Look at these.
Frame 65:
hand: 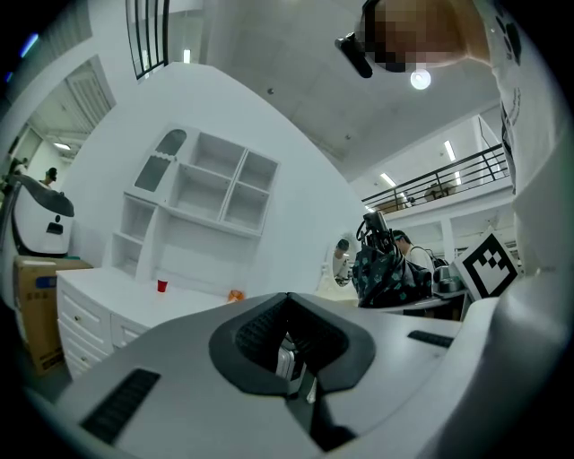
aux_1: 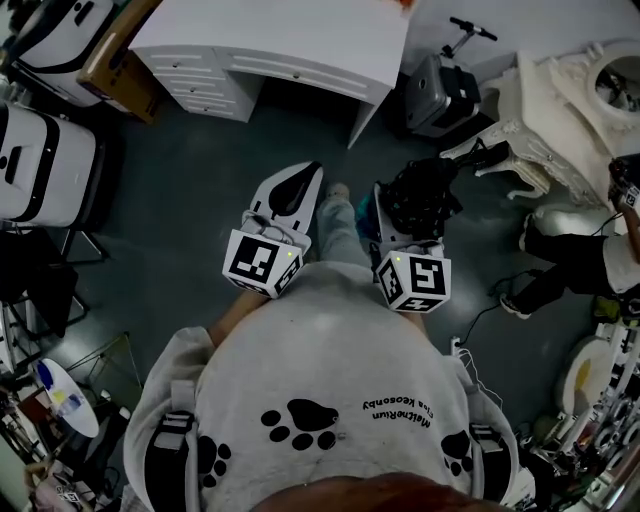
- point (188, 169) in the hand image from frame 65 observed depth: 84.5 centimeters
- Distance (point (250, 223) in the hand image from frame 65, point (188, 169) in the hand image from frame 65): 66.5 centimeters
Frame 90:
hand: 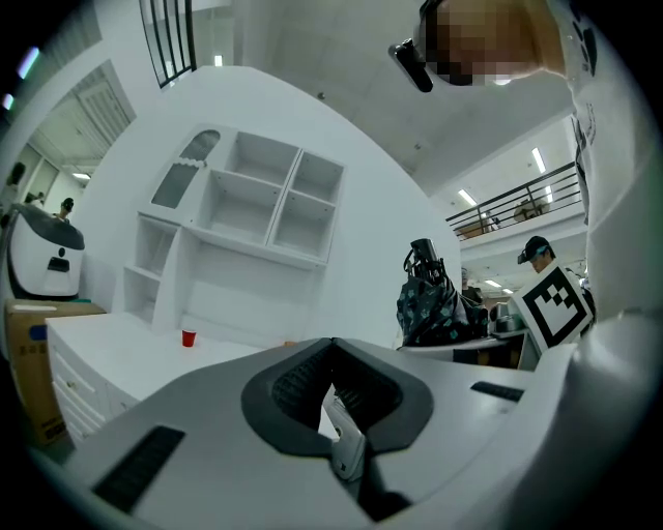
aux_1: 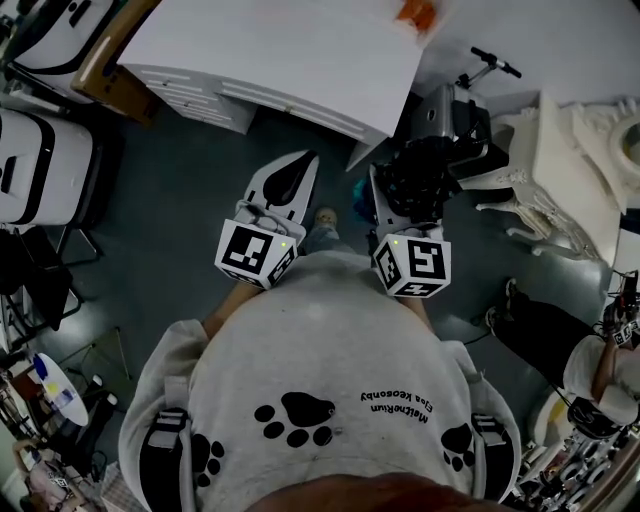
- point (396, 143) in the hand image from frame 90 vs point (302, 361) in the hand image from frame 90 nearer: point (302, 361) in the hand image from frame 90
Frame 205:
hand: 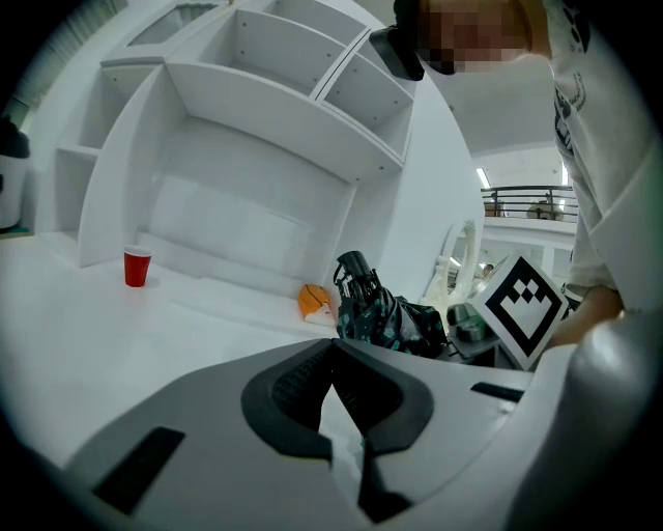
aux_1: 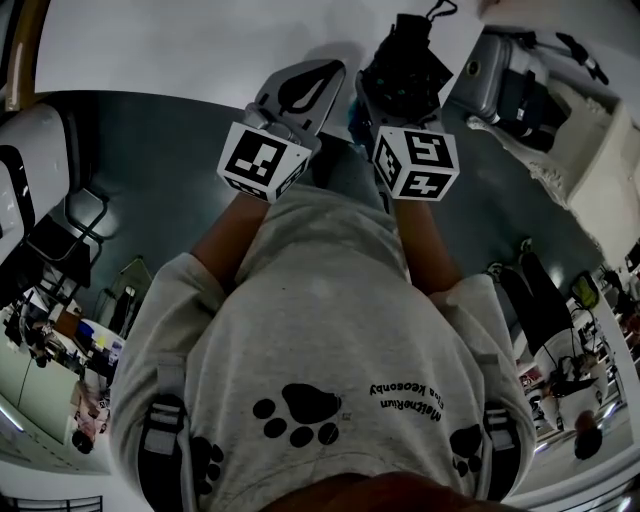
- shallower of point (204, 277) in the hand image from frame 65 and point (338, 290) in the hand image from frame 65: point (204, 277) in the hand image from frame 65
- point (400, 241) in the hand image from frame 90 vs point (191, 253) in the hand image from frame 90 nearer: point (191, 253) in the hand image from frame 90
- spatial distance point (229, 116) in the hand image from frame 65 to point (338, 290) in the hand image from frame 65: 232.6 centimeters
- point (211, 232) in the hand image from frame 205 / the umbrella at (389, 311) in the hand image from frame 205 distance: 56.8 centimeters
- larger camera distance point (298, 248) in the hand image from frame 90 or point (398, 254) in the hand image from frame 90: point (398, 254) in the hand image from frame 90
